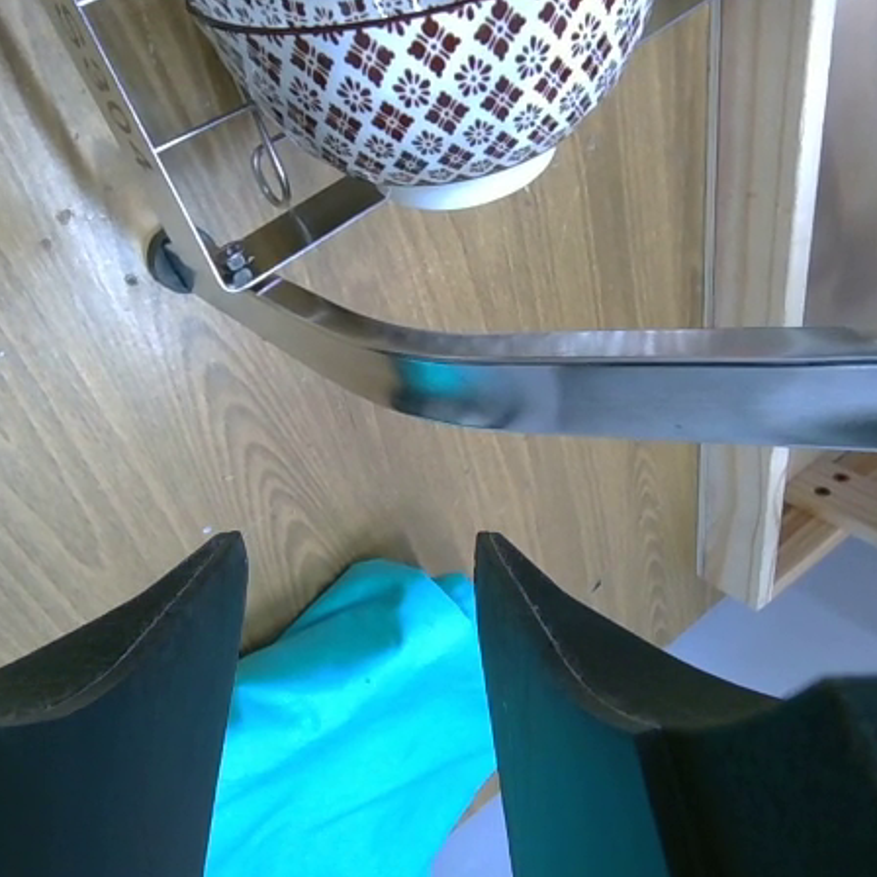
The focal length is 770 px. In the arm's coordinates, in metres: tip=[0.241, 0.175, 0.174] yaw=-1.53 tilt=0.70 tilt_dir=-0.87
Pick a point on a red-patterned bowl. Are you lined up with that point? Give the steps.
Red-patterned bowl: pixel (447, 102)
Where the gripper would land if lowered vertically: (115, 334)
Error right in the image: about 0.040 m
Error up in the image: about 0.077 m
Image right, in the arm's axes = (cos(yaw), sin(yaw)) = (cos(-1.53), sin(-1.53)) = (0.041, -0.999)
Image up, in the arm's axes = (-sin(yaw), cos(yaw)) = (0.999, 0.041)
Move = error right * image right + error up * image up = 0.040 * (0.041, -0.999) + 0.077 * (0.999, 0.041) = (0.079, -0.037) m
New position = tip + move = (0.241, 0.175) + (0.079, -0.037) = (0.320, 0.138) m
Distance to move = sqrt(0.079^2 + (-0.037)^2) = 0.087 m
Lined up (within 0.02 m)? 0.087 >= 0.02, so no
